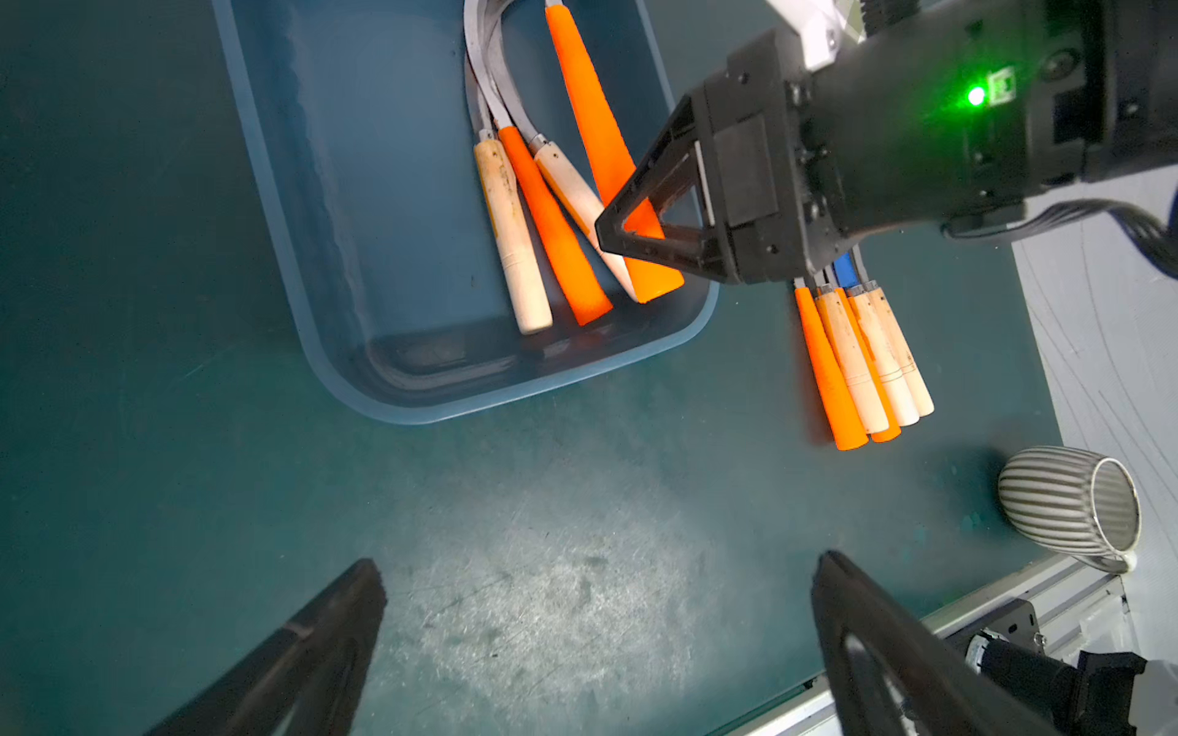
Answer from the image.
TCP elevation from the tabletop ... 20 centimetres
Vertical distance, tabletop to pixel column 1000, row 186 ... 24 centimetres
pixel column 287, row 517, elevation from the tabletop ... 0 centimetres
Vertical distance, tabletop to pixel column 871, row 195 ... 22 centimetres
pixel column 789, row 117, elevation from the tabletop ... 21 centimetres
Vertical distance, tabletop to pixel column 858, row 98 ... 22 centimetres
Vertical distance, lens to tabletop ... 29 centimetres
